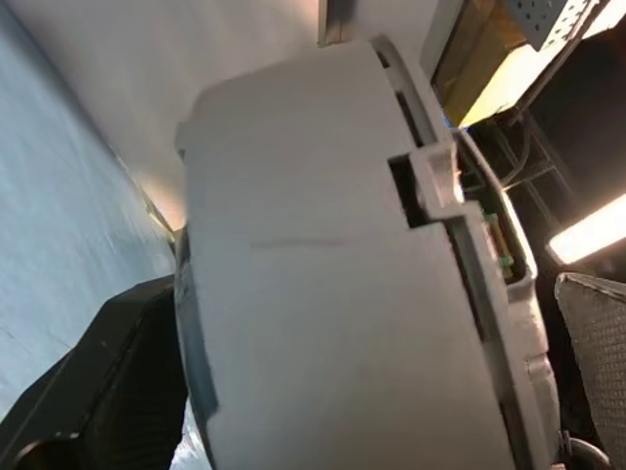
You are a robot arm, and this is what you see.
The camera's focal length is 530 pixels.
As the crow flies, the housing at (x=336, y=317) to the spot at (x=623, y=403) is 2 in.
The camera is separated from the spot at (x=623, y=403) by 3 in.
The spot at (x=35, y=90) lies at roughly 26 in from the camera.
The depth gap between the spot at (x=116, y=411) and the farther spot at (x=582, y=363) is 1 in.
From the camera's viewpoint, the farther of the spot at (x=20, y=109) and the housing at (x=336, y=317) is the spot at (x=20, y=109).
